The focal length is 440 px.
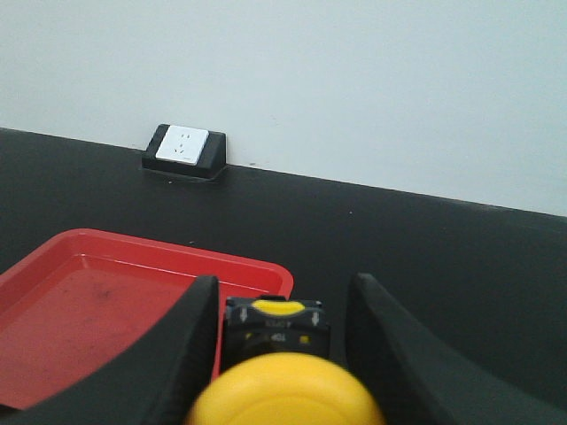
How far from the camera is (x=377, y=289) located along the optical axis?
0.106 meters

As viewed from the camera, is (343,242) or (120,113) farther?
(120,113)

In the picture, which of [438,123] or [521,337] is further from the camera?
[438,123]

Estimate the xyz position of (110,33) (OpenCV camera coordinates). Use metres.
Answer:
(-0.344, -0.329, 0.880)

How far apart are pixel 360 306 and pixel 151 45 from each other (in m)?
0.879

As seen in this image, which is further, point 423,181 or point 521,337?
point 423,181

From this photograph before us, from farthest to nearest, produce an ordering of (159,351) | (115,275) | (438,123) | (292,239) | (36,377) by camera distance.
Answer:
1. (438,123)
2. (292,239)
3. (115,275)
4. (36,377)
5. (159,351)

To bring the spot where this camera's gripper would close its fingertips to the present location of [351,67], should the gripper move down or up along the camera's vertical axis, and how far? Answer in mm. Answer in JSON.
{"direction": "up", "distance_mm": 268}

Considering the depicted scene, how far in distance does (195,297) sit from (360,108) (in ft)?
2.527

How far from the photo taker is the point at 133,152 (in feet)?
3.151

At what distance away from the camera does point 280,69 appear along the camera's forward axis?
0.832 m

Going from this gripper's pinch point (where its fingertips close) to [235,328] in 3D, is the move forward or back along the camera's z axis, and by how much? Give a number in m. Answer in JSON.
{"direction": "back", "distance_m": 0.017}

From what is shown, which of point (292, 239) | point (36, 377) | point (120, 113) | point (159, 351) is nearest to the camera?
point (159, 351)

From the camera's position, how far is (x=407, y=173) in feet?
2.830

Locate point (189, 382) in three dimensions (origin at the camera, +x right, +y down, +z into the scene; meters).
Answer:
(-0.018, 0.036, 0.086)

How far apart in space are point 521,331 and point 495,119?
39.8 centimetres

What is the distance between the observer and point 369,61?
2.585 ft

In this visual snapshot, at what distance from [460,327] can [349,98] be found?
458 mm

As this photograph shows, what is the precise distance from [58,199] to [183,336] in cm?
76.1

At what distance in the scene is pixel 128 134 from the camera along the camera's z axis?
97.1cm

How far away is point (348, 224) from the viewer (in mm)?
743

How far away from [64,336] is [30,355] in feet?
0.119

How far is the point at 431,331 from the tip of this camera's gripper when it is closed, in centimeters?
46.4

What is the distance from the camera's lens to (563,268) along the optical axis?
66.8 centimetres

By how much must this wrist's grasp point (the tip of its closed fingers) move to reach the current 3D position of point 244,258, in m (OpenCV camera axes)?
(-0.051, 0.050, 0.461)

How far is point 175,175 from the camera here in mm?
868

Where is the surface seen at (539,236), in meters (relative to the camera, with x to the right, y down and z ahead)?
(0.435, 0.066, 0.751)
